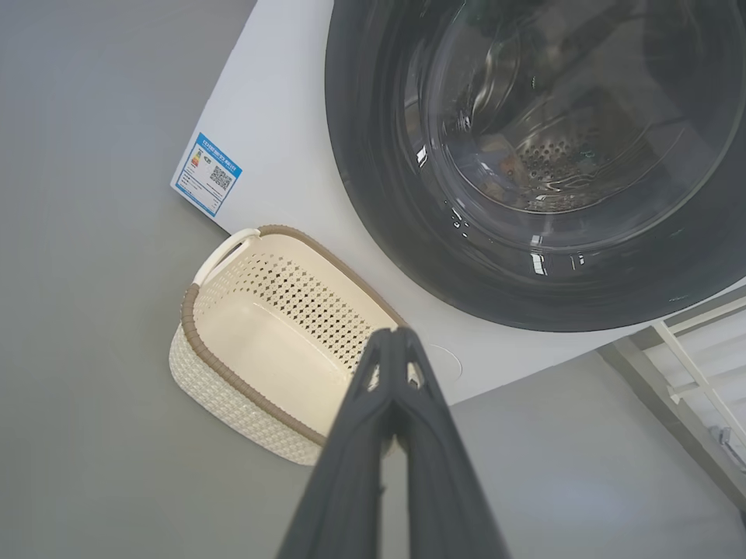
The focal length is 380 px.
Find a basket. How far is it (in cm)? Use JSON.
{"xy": [284, 313], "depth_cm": 53.1}
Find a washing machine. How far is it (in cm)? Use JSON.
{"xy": [561, 161], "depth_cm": 41.7}
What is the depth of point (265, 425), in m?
0.374
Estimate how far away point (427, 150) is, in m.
0.422
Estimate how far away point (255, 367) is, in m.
0.462
